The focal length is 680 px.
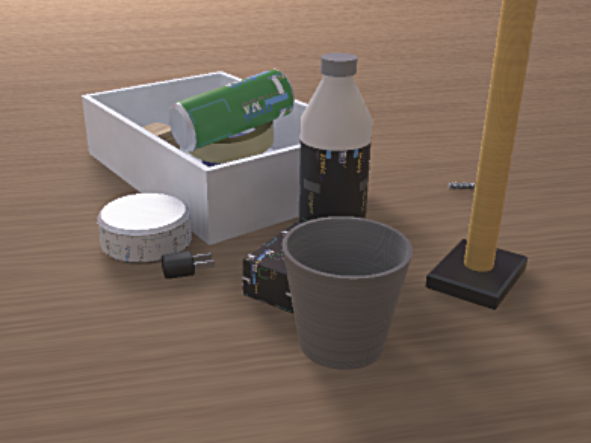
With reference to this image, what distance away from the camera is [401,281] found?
1.492 feet

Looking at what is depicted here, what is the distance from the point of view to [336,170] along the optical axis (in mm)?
577

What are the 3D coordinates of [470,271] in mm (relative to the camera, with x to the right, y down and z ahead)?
(144, 41, 573)

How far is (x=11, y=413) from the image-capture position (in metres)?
0.427

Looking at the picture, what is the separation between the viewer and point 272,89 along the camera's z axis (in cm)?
72.8

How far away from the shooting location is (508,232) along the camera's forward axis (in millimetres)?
671

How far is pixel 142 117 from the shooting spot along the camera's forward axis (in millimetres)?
870

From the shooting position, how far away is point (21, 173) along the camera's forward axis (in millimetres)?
787

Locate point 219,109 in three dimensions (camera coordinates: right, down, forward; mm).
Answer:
(-79, -115, 695)

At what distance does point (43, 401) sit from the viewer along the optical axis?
1.439 ft

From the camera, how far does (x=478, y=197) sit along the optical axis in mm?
550
